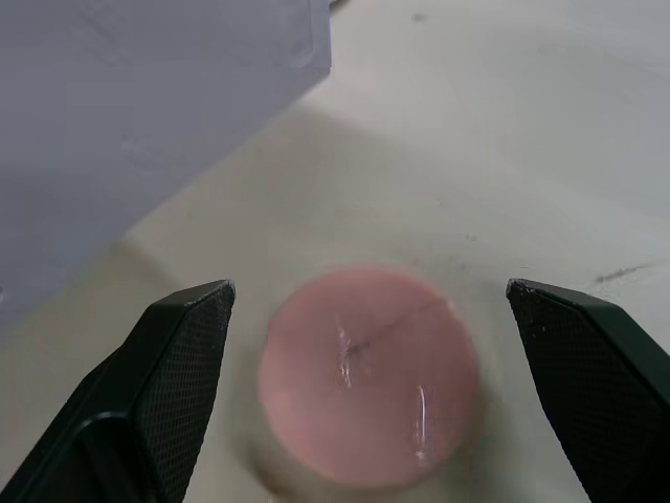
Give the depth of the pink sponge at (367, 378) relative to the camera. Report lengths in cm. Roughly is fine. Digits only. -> 10
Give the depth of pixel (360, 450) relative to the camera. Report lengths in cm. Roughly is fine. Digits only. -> 9
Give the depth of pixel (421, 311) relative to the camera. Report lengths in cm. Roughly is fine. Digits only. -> 11
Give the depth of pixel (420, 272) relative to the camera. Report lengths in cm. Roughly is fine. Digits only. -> 12
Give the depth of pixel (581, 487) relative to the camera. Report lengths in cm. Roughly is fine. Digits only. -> 8
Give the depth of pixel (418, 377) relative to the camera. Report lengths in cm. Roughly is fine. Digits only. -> 10
